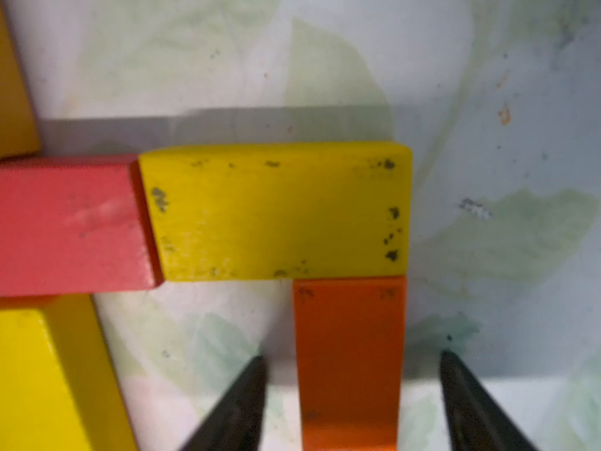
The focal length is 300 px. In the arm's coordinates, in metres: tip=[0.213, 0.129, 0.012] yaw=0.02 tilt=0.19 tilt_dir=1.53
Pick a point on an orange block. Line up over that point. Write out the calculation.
Orange block: at (349, 380)
Where the gripper would land: (357, 363)
Gap right in the picture: about -0.004 m
Gap up in the picture: about 0.007 m (measured in the arm's xy plane; from this camera angle, the point appears below the landing spot)
Picture right, in the arm's axes = (cos(yaw), sin(yaw)) = (cos(0.02), sin(0.02)) = (1.000, 0.020)
Picture up, in the arm's axes = (-sin(yaw), cos(yaw)) = (-0.020, 1.000)
Move = gap right * picture right + gap up * picture up = -0.004 * (1.000, 0.020) + 0.007 * (-0.020, 1.000) = (-0.004, 0.007) m
Goal = tip + move = (0.213, 0.129) + (-0.004, 0.007) = (0.209, 0.136) m
Length of the move = sqrt((-0.004)^2 + 0.007^2) = 0.008 m
Lined up before the move (within 0.02 m)? 0.008 < 0.02, so yes
